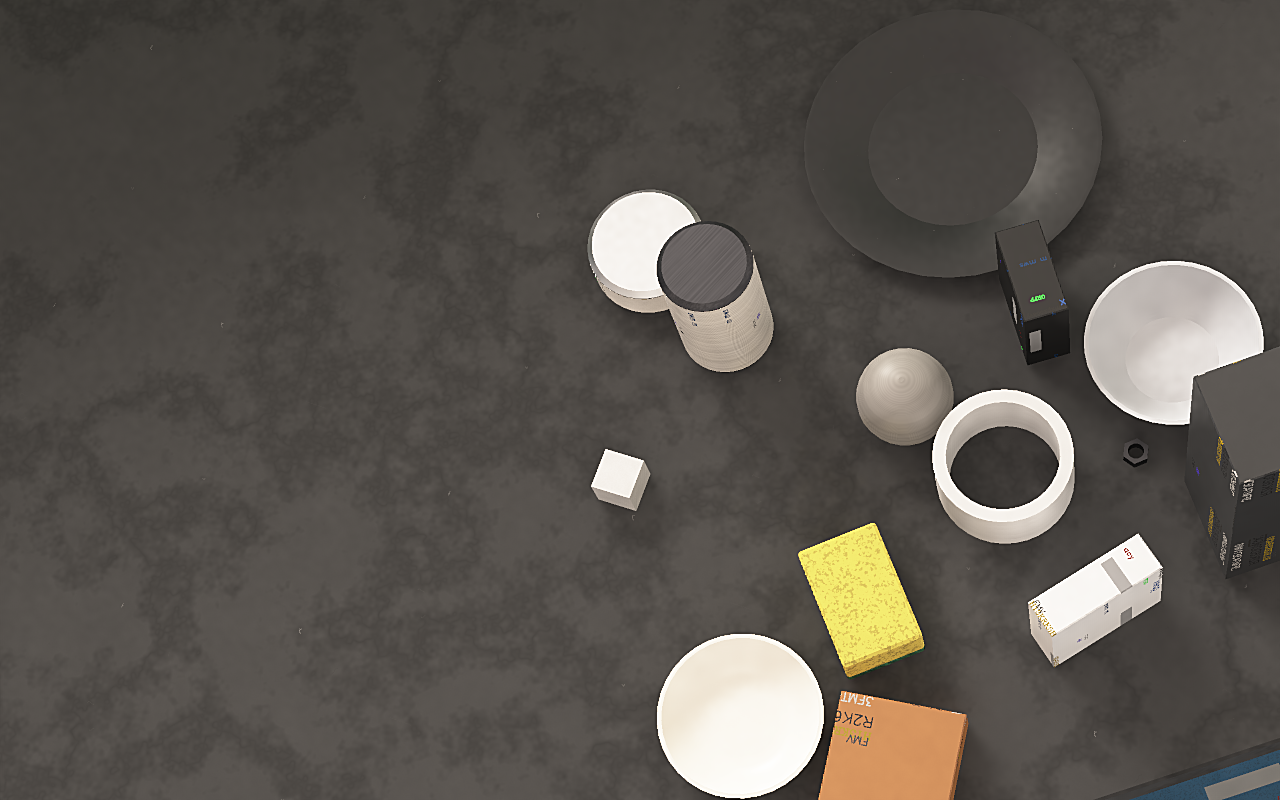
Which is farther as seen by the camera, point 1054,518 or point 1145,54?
point 1145,54

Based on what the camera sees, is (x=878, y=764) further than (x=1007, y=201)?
No

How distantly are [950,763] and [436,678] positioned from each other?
0.362 metres

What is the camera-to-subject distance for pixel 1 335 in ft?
6.418

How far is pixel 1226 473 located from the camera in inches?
62.42

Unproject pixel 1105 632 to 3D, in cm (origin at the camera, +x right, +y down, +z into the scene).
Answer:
(30.9, 15.4, 173.0)

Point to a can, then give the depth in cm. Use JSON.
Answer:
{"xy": [715, 296], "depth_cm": 173.7}

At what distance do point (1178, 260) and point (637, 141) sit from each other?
40.3 centimetres

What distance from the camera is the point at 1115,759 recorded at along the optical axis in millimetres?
1707

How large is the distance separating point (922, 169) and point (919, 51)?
0.302 feet

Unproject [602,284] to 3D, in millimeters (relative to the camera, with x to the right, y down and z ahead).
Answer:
(-27, -82, 1857)

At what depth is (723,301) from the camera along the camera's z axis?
5.697 feet

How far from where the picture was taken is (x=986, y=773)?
1.718 meters

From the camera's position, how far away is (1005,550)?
5.804 ft

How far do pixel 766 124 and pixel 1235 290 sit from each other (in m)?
0.366

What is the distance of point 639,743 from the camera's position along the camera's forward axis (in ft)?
5.788

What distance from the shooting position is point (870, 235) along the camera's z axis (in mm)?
1852
